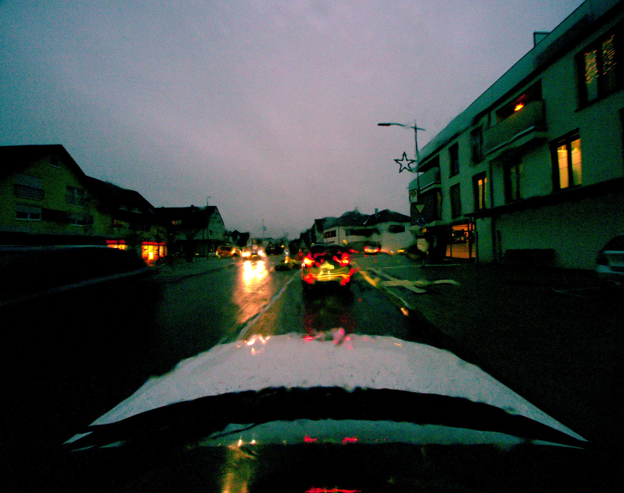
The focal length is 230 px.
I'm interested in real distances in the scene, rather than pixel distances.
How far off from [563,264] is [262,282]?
43.9 ft

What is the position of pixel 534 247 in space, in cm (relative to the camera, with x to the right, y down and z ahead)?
(1095, 13, 1170)

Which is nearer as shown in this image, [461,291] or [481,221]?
[461,291]

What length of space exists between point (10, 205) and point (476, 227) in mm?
37763

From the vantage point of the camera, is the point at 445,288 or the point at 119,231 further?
the point at 119,231

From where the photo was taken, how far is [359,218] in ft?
210

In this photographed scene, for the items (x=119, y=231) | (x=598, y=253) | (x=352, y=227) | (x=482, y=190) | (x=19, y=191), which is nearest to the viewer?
(x=598, y=253)

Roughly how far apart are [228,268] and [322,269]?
10.6m

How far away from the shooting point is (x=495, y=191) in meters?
14.0

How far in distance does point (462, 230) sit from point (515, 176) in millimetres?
4971

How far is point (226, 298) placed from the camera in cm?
690

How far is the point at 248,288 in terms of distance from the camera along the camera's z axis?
8600 millimetres

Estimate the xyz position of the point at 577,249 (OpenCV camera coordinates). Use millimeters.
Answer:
(10923, 176, 9775)

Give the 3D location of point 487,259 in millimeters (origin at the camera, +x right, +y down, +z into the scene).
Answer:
(10545, 897, 14377)

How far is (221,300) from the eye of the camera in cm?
667

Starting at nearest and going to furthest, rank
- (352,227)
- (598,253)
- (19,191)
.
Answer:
(598,253), (19,191), (352,227)

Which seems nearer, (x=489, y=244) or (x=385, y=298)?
(x=385, y=298)

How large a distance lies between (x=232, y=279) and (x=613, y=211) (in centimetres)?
1526

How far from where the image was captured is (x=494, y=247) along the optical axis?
14091 mm

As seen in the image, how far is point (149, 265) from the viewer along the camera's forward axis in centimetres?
507

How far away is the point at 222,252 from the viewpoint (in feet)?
133

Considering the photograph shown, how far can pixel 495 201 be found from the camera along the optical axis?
14.0m

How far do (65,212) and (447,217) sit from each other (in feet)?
124
